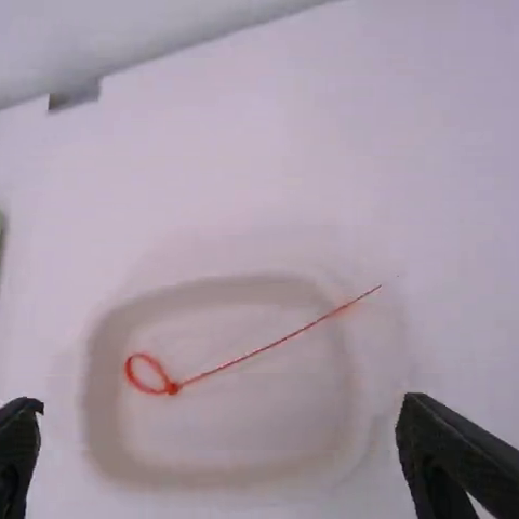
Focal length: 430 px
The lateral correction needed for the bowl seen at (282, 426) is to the right.
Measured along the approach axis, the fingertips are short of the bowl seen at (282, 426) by 136 millimetres.
